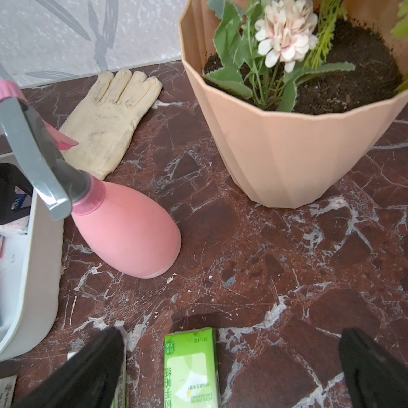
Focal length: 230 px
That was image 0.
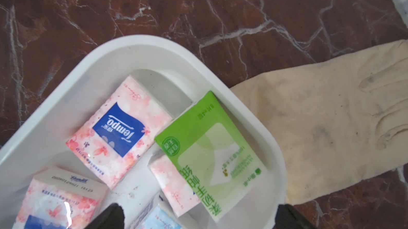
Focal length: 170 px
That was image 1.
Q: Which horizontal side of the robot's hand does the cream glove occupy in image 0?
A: left
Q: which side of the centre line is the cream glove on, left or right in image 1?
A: right
